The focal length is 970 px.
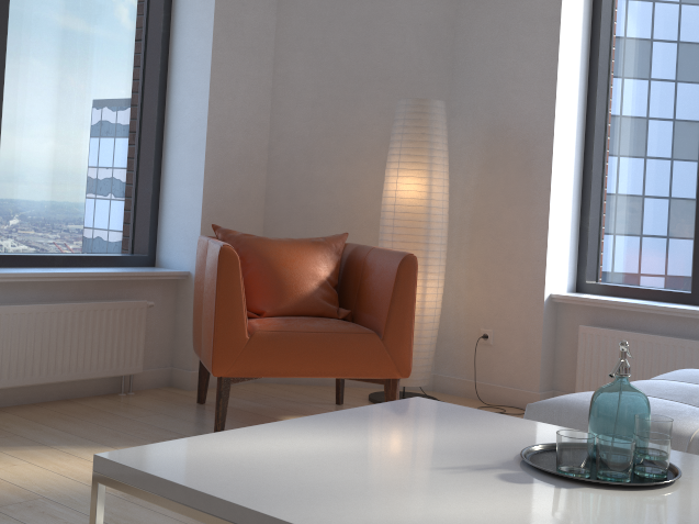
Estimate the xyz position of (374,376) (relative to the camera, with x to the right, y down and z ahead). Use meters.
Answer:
(0.11, 0.48, 4.17)

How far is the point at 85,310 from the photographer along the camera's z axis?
452 cm

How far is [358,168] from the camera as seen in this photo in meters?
5.33

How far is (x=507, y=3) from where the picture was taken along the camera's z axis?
5.12 meters

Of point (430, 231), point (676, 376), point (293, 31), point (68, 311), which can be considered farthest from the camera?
point (293, 31)

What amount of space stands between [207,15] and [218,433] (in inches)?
127

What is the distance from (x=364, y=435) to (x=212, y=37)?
3155mm

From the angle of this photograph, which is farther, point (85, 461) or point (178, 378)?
point (178, 378)

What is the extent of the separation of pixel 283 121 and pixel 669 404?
115 inches

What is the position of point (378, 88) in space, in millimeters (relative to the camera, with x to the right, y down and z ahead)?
(157, -956, 5318)

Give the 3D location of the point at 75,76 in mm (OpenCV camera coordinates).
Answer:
(-1383, -934, 4846)

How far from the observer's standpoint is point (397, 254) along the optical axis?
4253mm

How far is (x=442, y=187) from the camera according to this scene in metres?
4.89

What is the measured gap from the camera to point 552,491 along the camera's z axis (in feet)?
6.20

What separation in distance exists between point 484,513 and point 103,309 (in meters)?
3.20

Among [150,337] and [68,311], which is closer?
[68,311]

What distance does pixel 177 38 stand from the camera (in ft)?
16.7

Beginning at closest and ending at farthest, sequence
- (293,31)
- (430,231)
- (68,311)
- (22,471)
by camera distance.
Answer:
(22,471) < (68,311) < (430,231) < (293,31)

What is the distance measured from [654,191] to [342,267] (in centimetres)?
171

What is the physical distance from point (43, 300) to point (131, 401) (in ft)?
2.07

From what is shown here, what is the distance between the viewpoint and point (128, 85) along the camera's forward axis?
5101mm

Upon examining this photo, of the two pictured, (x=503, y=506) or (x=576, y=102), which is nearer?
(x=503, y=506)

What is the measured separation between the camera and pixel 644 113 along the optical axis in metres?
5.13
